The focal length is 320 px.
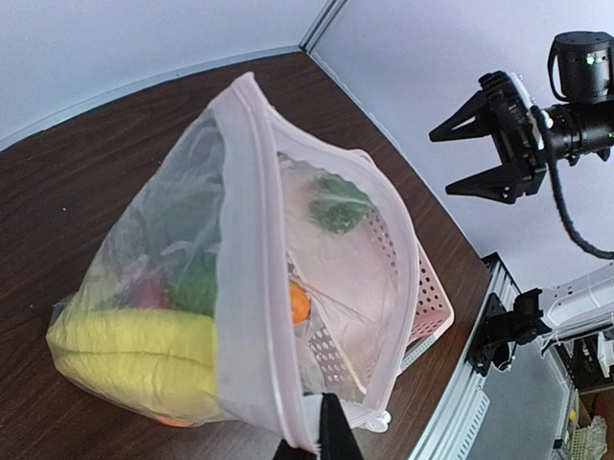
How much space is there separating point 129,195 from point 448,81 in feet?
2.033

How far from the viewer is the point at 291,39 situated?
2.162ft

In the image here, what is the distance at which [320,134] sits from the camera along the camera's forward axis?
1.902ft

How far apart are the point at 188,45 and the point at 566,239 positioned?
871 mm

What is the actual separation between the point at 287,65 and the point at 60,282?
58.9 centimetres

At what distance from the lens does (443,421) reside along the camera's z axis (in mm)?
454

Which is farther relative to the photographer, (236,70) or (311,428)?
(236,70)

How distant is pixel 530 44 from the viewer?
0.437 m

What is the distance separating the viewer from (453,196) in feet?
2.338

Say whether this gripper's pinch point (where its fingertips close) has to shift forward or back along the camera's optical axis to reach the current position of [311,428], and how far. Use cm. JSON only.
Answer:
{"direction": "back", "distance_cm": 2.3}

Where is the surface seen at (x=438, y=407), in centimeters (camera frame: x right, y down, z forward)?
(20.5, 27.9, 46.0)

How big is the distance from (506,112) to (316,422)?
0.245 meters

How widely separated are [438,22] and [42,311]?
0.798m

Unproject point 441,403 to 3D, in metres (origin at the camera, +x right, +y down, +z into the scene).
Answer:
(0.212, 0.276, 0.466)

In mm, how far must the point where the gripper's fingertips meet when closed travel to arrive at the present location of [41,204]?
401

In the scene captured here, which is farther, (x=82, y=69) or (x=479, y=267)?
(x=479, y=267)

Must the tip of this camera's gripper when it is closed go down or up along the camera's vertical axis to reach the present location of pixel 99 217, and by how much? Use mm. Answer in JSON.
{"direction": "up", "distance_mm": 80}

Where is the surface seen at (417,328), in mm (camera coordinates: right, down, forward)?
(155, 135, 462)

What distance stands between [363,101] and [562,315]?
2.061ft

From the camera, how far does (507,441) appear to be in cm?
50.8

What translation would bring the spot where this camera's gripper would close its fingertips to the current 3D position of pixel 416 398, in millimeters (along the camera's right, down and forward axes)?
(158, 196, 355)

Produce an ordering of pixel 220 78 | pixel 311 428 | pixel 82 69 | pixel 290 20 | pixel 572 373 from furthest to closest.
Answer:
1. pixel 572 373
2. pixel 290 20
3. pixel 220 78
4. pixel 82 69
5. pixel 311 428

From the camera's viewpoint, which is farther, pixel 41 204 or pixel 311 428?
pixel 41 204

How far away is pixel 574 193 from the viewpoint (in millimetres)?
533

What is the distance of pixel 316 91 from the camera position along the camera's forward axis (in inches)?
24.89

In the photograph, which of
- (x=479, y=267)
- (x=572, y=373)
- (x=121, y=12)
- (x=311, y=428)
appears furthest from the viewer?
(x=572, y=373)

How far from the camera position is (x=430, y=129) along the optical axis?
0.663m
